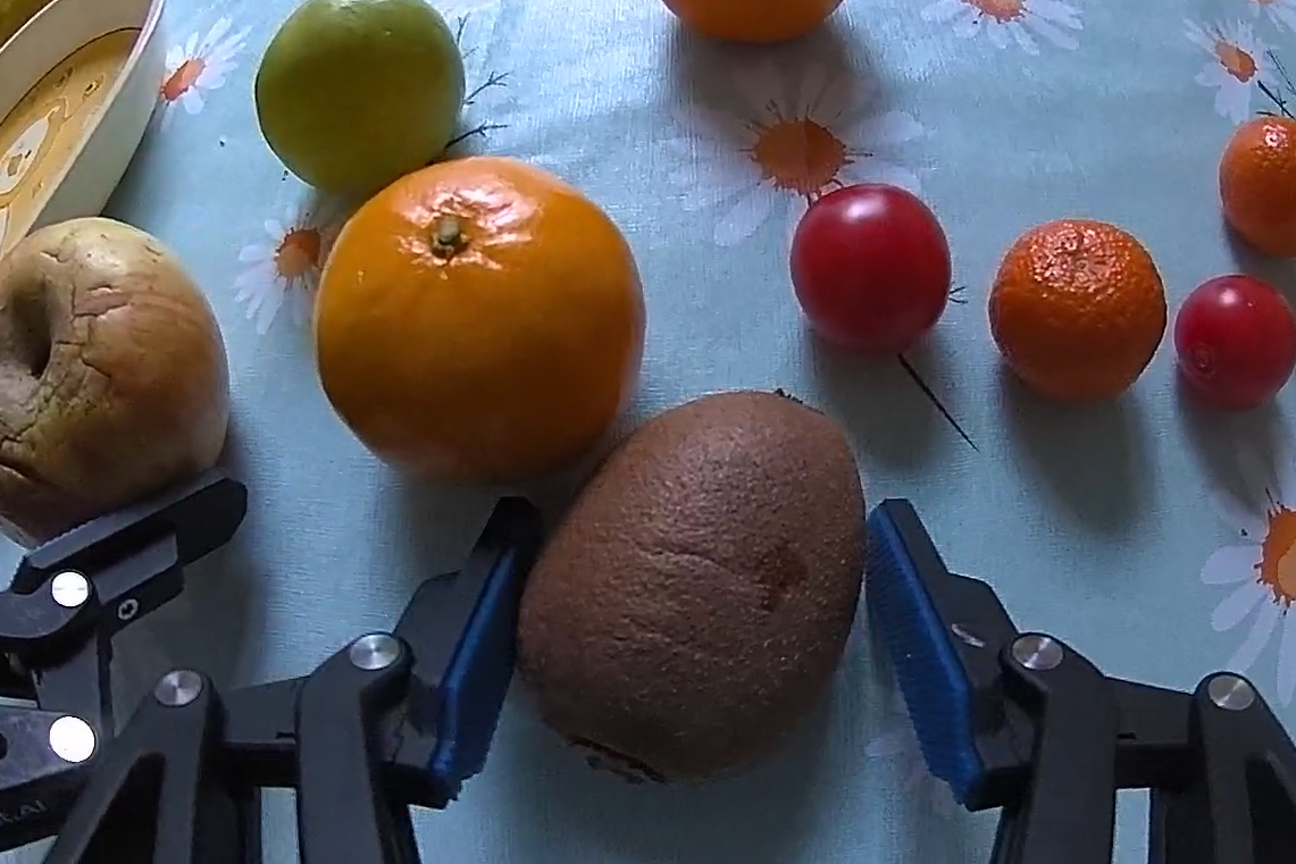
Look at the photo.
(1) What gripper opening do I need for the red cherry tomato @ (870, 254) (m)? Round it.
Solution: 0.03 m
(2) For this image, determine the depth of the large orange @ (479, 320).
a. 0.42 m
b. 0.09 m
c. 0.16 m
d. 0.26 m
Solution: b
